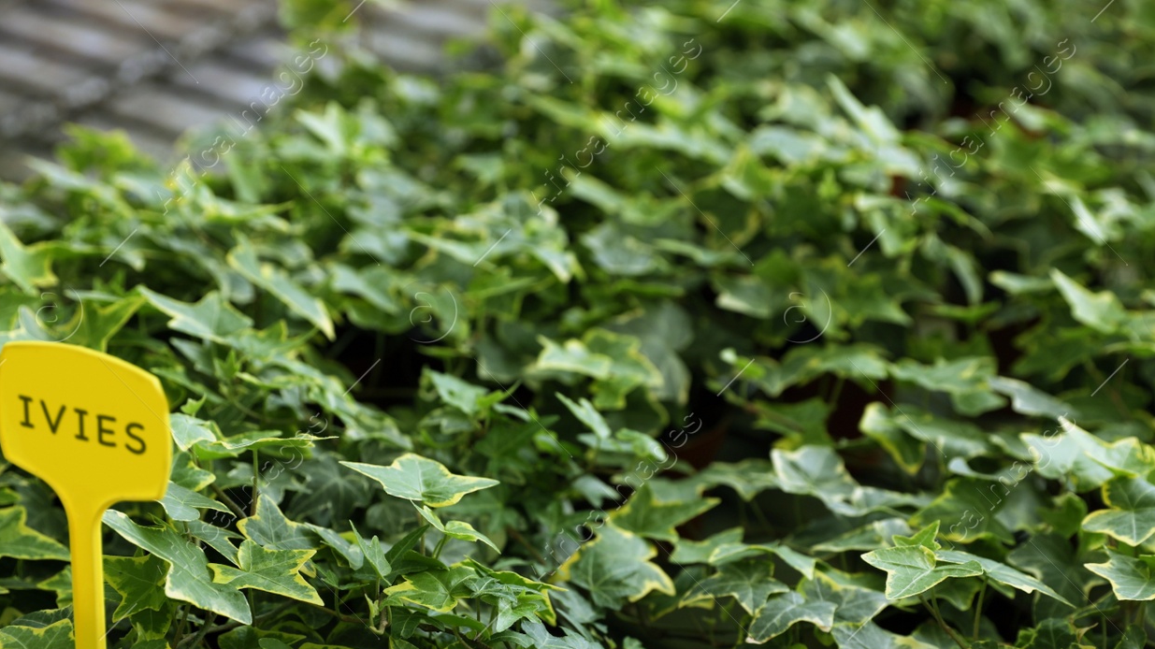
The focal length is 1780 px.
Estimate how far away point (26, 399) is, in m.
0.578
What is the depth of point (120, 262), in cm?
89.3
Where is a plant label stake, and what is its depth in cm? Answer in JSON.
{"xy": [88, 473], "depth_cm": 57.4}
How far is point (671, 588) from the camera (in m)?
0.739
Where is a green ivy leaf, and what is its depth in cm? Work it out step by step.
Location: (422, 481)
Edges: (342, 466), (497, 483)
Size in the image = √((497 - 342)² + (483 - 466)²) = 156 px
True size ≈ 5.9 cm
Distance from the camera = focal length · true size / size in the image = 1780 · 5.9 / 156 = 67.3 cm
